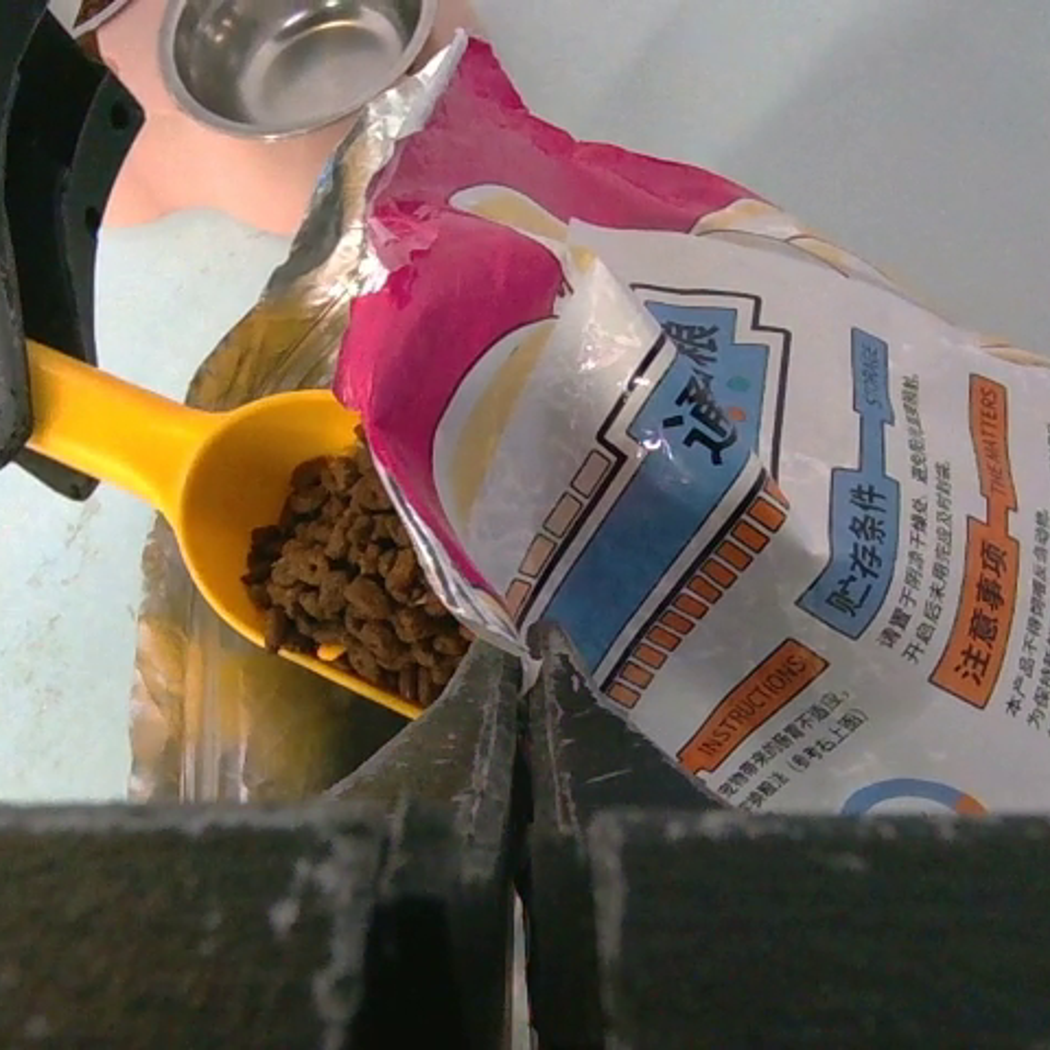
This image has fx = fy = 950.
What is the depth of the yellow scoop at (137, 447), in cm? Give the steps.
Real size ≈ 6.0 cm
Edges: (33, 400), (278, 511)
Apparent size = √((278 − 33)² + (511 − 400)²) = 269 px
Distance = focal length × real size ÷ apparent size = 950 × 6.0 ÷ 269 = 21.2 cm
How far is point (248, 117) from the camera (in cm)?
46.7
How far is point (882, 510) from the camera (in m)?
0.15
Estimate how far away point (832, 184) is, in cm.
41.4
